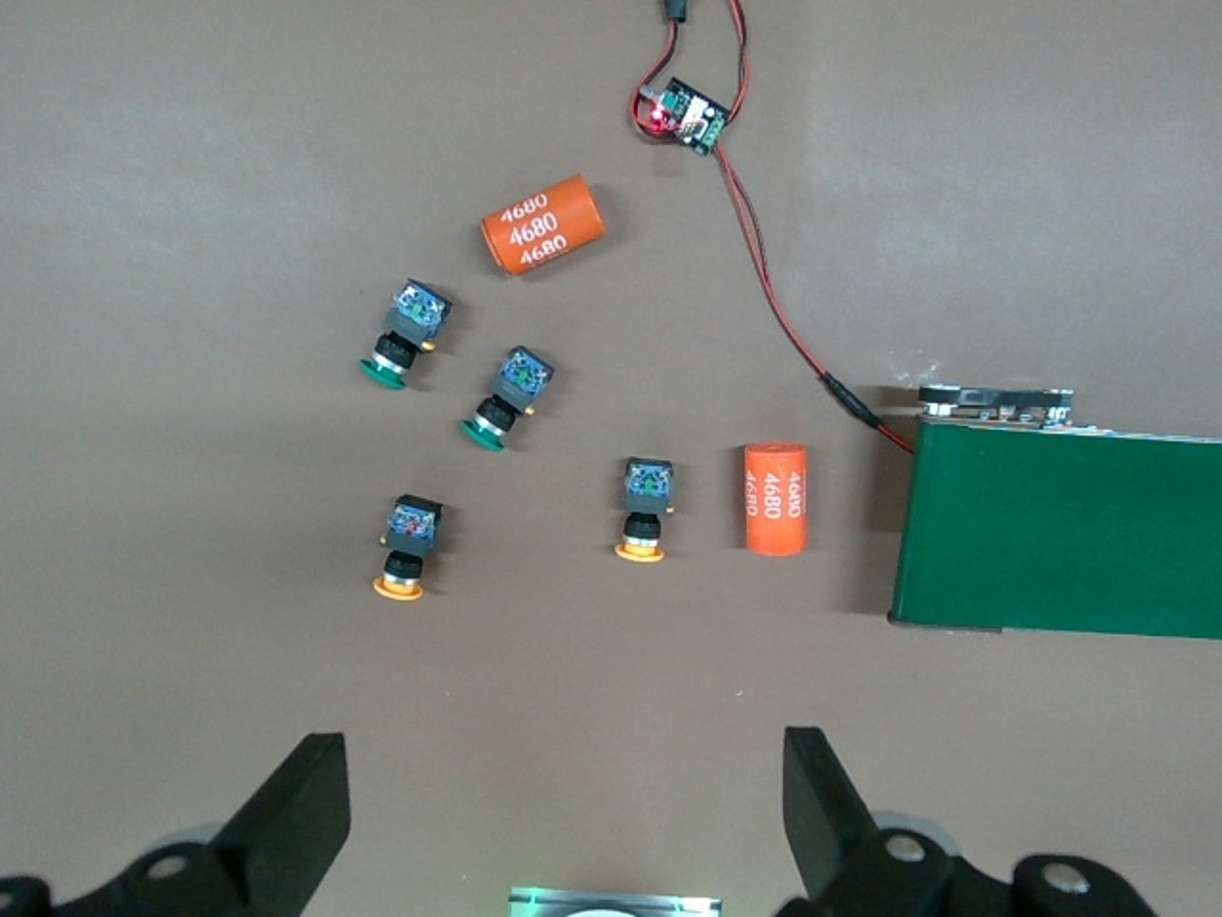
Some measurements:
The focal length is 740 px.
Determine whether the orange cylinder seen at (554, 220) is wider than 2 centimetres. yep
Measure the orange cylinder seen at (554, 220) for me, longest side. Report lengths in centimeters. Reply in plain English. The real-world length of the orange cylinder seen at (554, 220) comes to approximately 7.7 centimetres.
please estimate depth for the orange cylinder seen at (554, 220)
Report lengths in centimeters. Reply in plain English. The estimated depth of the orange cylinder seen at (554, 220) from the camera is 51.4 centimetres.
